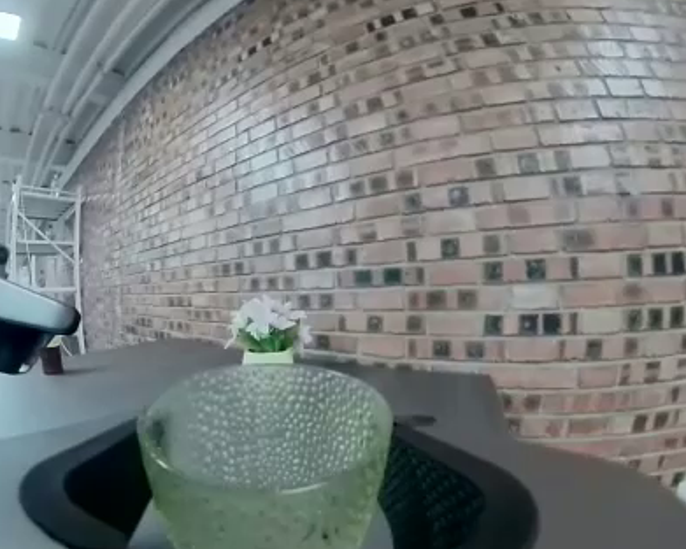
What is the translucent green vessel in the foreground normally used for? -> It is normally used for holding drinks or other contents.
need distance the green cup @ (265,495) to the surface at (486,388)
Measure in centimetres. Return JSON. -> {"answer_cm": 61.3}
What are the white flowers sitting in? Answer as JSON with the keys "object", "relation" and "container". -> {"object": "white flowers", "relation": "in", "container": "small pale pot"}
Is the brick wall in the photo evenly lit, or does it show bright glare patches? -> Bright glare patches
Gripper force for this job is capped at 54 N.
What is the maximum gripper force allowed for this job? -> The maximum gripper force allowed is 54 N.
